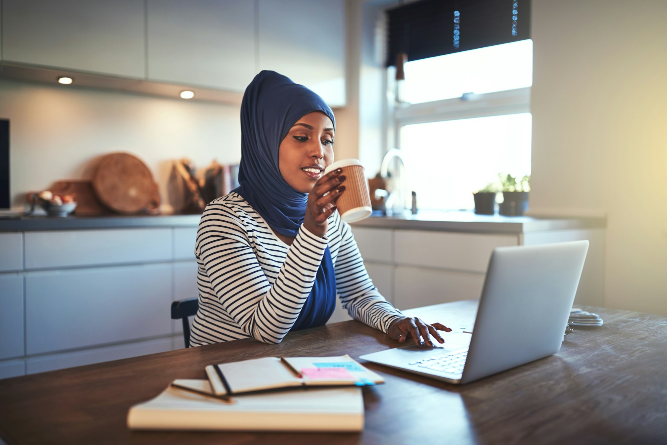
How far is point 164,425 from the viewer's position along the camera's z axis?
62 cm

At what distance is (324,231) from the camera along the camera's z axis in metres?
1.06

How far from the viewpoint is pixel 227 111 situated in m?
3.56

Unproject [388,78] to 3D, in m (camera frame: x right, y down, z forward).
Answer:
(0.41, -1.07, 3.89)

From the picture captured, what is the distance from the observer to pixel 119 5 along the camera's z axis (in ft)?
8.82

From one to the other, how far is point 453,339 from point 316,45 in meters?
2.82

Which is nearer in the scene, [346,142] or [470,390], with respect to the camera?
[470,390]

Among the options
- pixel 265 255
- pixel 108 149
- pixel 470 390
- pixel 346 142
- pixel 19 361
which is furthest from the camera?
pixel 346 142

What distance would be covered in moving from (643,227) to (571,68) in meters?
0.86

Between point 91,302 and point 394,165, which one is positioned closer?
point 91,302

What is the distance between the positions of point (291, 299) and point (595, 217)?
205cm

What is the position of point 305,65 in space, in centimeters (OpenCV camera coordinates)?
(-18, -103, 344)

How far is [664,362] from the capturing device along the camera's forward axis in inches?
37.1

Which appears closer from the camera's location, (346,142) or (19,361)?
(19,361)

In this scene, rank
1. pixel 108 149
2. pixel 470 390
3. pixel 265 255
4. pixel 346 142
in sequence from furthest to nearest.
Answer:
pixel 346 142 → pixel 108 149 → pixel 265 255 → pixel 470 390

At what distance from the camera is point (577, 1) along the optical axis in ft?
8.58

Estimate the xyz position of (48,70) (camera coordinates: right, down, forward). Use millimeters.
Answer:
(-1391, -740, 2543)

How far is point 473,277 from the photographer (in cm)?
236

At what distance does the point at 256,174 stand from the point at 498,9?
7.92 feet

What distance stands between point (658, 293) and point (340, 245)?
1.70 metres

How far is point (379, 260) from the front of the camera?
2.87 metres

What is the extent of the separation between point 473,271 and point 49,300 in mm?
1929

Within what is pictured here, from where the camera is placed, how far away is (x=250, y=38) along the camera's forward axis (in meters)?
3.17
